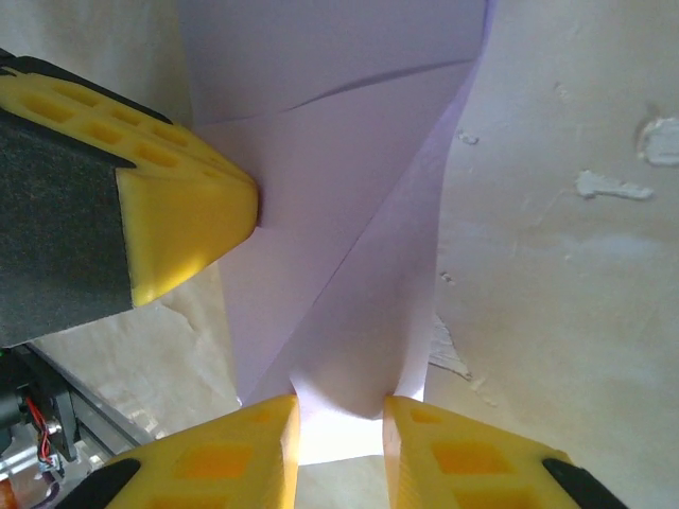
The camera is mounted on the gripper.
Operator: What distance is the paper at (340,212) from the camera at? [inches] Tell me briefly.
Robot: Looking through the camera, the paper at (340,212) is about 4.1 inches away.
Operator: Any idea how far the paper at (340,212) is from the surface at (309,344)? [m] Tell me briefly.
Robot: The estimated distance from the surface at (309,344) to the paper at (340,212) is 0.040 metres.
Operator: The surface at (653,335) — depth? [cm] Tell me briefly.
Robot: The range from the camera to the surface at (653,335) is 6.7 centimetres.
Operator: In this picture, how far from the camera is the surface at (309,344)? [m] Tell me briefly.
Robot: The z-distance from the camera to the surface at (309,344) is 0.119 metres.
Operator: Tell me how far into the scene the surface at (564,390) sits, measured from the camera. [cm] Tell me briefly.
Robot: Measured from the camera, the surface at (564,390) is 7.8 centimetres away.
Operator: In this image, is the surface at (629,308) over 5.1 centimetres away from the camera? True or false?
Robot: True
